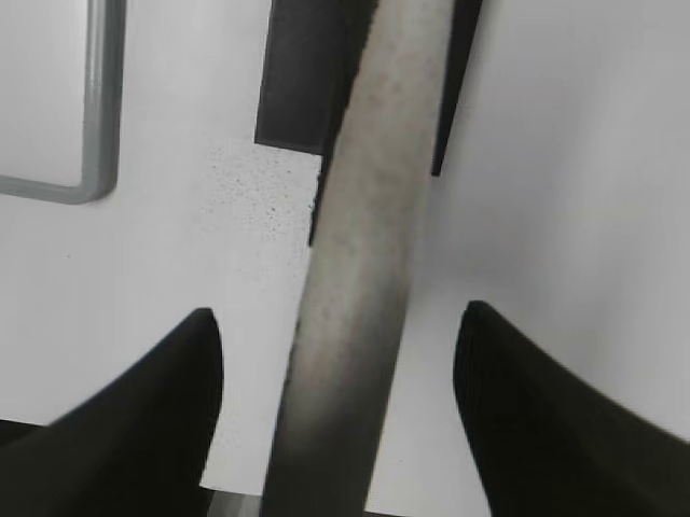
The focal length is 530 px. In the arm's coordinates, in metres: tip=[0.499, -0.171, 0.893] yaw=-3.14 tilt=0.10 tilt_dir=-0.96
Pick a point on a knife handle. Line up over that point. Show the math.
Knife handle: pixel (361, 260)
Spot straight below the gripper: (342, 349)
Offset right in the picture ≈ 0.004 m
Offset up in the picture ≈ 0.034 m
Picture right, in the arm's axes = (cos(yaw), sin(yaw)) = (cos(-3.14), sin(-3.14)) = (-1.000, -0.002)
Picture up, in the arm's axes = (-sin(yaw), cos(yaw)) = (0.002, -1.000)
Move = offset right * picture right + offset up * picture up = 0.004 * (-1.000, -0.002) + 0.034 * (0.002, -1.000) = (-0.004, -0.034) m
Target = tip + move = (0.499, -0.171) + (-0.004, -0.034) = (0.495, -0.205) m
Length of the move = sqrt((-0.004)^2 + (-0.034)^2) = 0.034 m
Lined up to begin with (within 0.02 m)? 0.034 >= 0.02, so no
